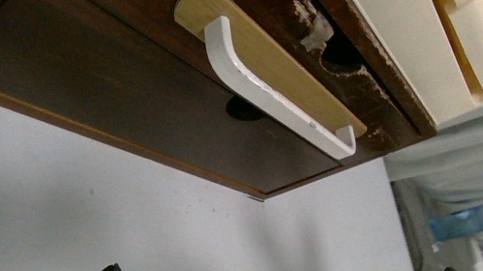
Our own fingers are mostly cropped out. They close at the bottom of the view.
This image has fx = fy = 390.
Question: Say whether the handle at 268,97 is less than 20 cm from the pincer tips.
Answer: Yes

